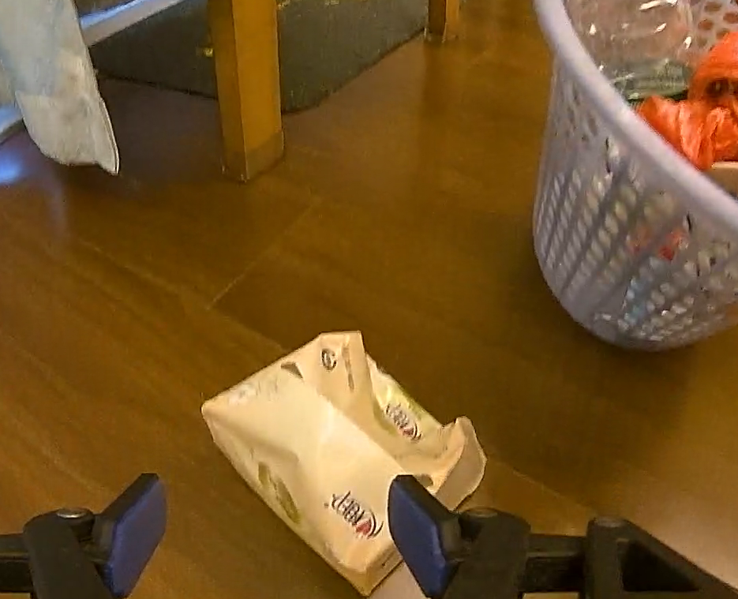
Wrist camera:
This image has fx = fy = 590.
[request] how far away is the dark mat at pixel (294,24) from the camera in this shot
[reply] 0.726 metres
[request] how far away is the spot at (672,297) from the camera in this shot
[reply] 0.272 metres
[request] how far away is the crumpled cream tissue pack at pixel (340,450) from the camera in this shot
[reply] 0.246 metres
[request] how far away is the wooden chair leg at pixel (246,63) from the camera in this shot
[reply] 0.408 metres
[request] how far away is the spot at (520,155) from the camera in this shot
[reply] 0.528 metres
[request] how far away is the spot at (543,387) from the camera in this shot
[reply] 0.353 metres
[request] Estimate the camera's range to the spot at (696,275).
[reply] 0.241 metres
